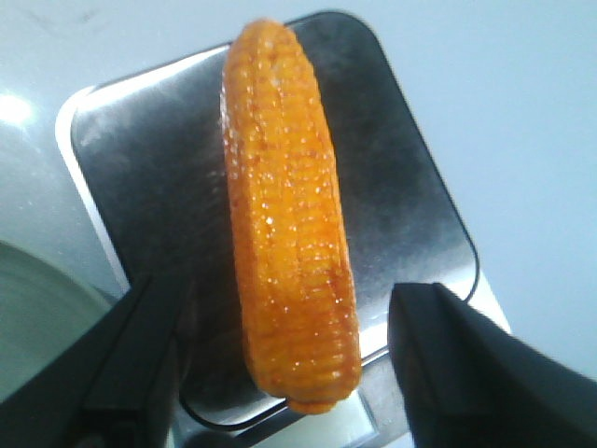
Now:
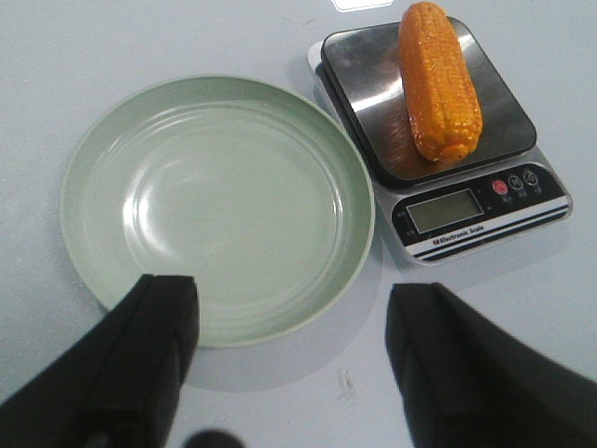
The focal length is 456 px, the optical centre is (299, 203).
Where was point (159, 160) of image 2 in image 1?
out of view
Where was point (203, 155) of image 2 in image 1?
out of view
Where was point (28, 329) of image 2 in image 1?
out of view
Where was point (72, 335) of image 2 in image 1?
out of view
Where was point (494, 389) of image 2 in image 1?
on the gripper
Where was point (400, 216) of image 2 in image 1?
out of view
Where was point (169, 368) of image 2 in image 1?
on the gripper
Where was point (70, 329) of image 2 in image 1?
out of view
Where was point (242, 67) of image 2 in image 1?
out of view
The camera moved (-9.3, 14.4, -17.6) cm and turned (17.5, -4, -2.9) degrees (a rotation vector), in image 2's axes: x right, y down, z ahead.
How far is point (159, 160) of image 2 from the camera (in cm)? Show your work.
In image 1: out of view, so can't triangulate
Depth ≈ 32.4 cm
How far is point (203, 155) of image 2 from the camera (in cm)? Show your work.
In image 1: out of view, so can't triangulate
Depth ≈ 33.3 cm
